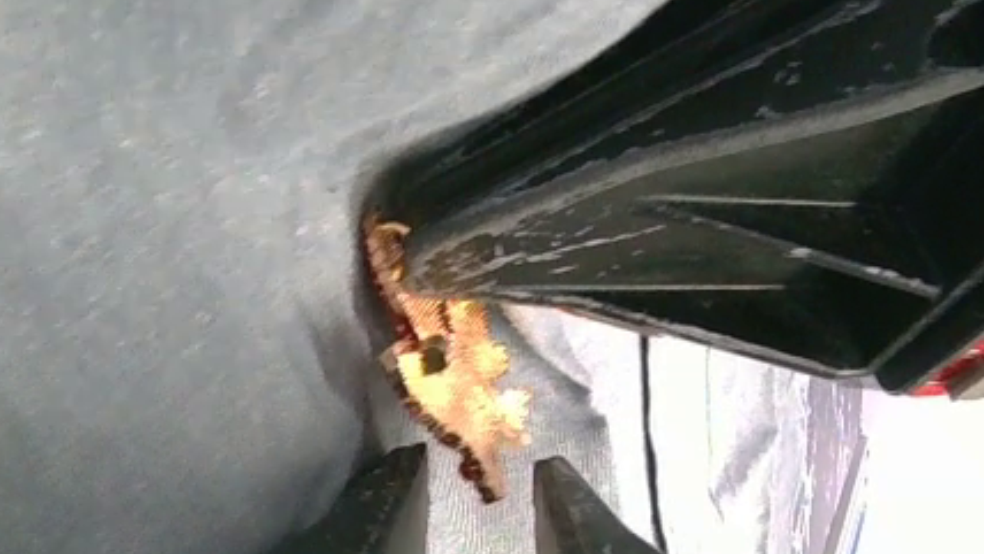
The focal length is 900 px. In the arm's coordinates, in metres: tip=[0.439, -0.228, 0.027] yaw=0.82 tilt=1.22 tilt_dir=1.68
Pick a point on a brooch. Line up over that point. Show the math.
Brooch: at (449, 375)
Where the gripper would land: (473, 473)
Error right in the picture ≈ -0.006 m
Error up in the picture ≈ 0.016 m
Picture right, in the arm's axes = (cos(yaw), sin(yaw)) = (cos(0.82), sin(0.82)) = (0.682, 0.731)
Picture up, in the arm's axes = (-sin(yaw), cos(yaw)) = (-0.731, 0.682)
Move = error right × picture right + error up × picture up = -0.006 × (0.682, 0.731) + 0.016 × (-0.731, 0.682) = (-0.016, 0.007) m
Target = tip + move = (0.439, -0.228) + (-0.016, 0.007) = (0.423, -0.221) m
Distance to move = √((-0.016)² + 0.007²) = 0.017 m
Lined up before moving (within 0.02 m)? 0.017 < 0.02, so yes
